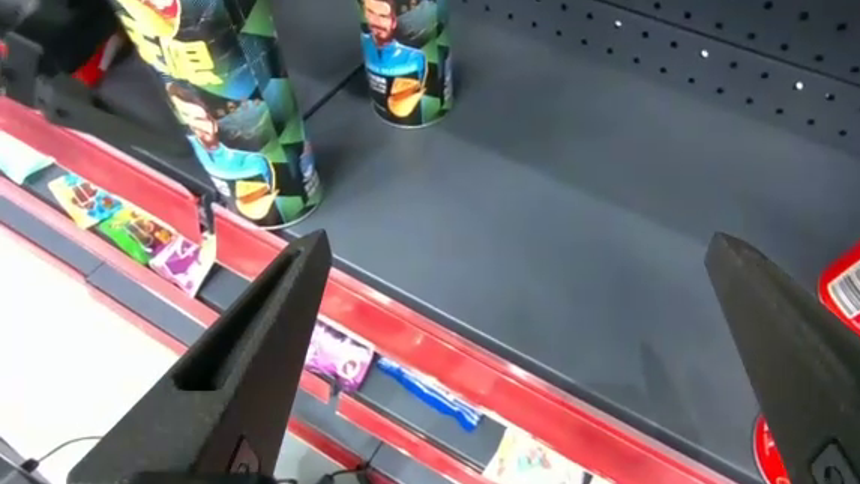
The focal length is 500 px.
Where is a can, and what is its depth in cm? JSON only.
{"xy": [201, 33], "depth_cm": 21.5}
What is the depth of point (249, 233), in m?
0.333
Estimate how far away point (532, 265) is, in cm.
32.3
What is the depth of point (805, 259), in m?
0.334
